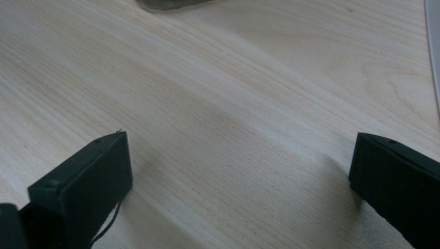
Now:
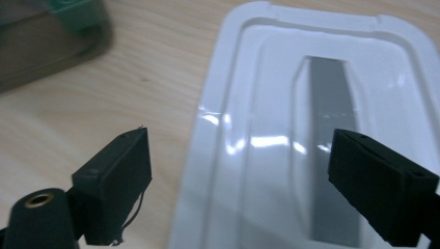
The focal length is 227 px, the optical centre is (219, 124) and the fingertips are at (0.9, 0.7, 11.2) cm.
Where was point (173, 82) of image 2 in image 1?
[387, 15]
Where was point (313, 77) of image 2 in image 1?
out of view
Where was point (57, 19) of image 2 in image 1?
out of view
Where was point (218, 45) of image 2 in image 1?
out of view
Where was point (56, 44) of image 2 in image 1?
out of view
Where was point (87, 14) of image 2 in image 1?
out of view
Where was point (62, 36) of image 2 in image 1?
out of view
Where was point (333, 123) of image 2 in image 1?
out of view
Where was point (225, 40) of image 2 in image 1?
out of view
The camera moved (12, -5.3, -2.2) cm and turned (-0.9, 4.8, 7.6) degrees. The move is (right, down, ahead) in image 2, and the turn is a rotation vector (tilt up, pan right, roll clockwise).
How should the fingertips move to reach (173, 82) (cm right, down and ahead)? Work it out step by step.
Match in image 1: (387, 15)
Lens distortion: small
Corrected for the turn = (387, 15) rotated by (0.9, -4.8, -7.6) degrees = (345, -3)
Shift in x = 345 - 173 = 172 px
Pixels from centre = 345 - 219 = 126 px
Depth = (focal length · move right - pixels from centre · move ahead) / shift = (227 · 12 - 126 · (-2.2)) / 172 = (2724 - (-277.2)) / 172 = 3001.2 / 172 = 17.4 cm
Right of the camera = (x - centre x) · depth / focal length = (173 - 219) · 17.4 / 227 = -3.5 cm
Down from the camera = (y - centre y) · depth / focal length = (82 - 124) · 17.4 / 227 = -3.2 cm
From the fingertips = (right, down, depth) - fingertips = (-3.5, -3.2, 17.4) - (0.9, 0.7, 11.2) = (-4.4, -3.9, 6.2) cm
Is that point where the fingertips would close? no
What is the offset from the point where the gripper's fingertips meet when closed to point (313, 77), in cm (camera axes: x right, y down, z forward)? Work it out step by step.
Match in image 1: out of view, so can't triangulate
Estimated depth ≈ 17.0 cm
Right of the camera = (x - centre x) · depth / focal length = (313 - 219) · 17.0 / 227 = 7.0 cm
Down from the camera = (y - centre y) · depth / focal length = (77 - 124) · 17.0 / 227 = -3.5 cm
From the fingertips = (right, down, depth) - fingertips = (7.0, -3.5, 17.0) - (0.9, 0.7, 11.2) = (6.1, -4.2, 5.8) cm
Is that point where the fingertips would close? no
